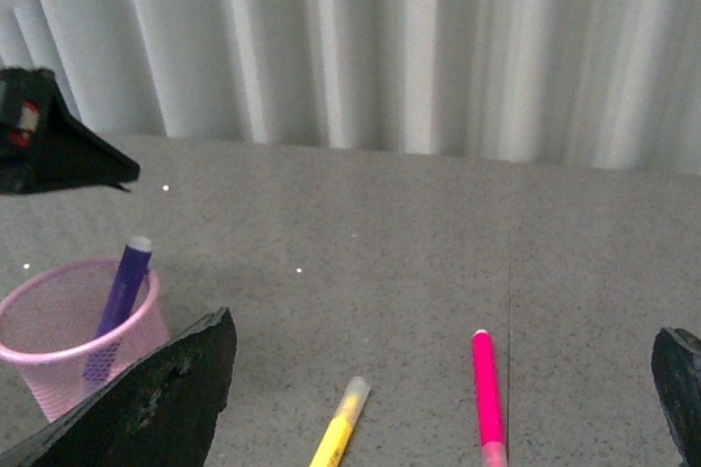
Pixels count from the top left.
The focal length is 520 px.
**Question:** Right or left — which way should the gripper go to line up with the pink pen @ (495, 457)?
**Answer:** Right

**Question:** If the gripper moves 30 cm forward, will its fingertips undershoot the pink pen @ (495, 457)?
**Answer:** No

